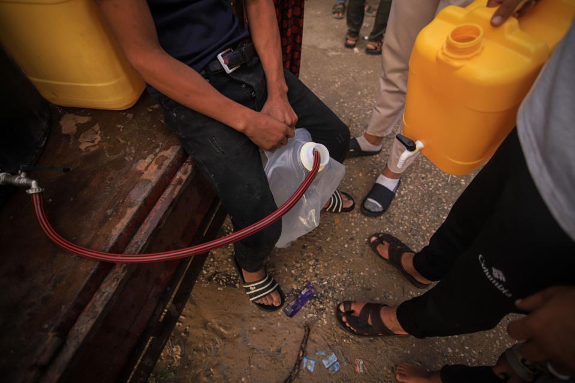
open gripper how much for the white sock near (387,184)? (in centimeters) 8.6 cm
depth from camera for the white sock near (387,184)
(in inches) 56.9 in
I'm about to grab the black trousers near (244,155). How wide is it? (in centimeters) 42.7 cm
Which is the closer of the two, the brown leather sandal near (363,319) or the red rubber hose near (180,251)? the red rubber hose
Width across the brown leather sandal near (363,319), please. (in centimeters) 10.7 cm
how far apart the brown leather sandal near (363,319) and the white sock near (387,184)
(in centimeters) 55.6 cm
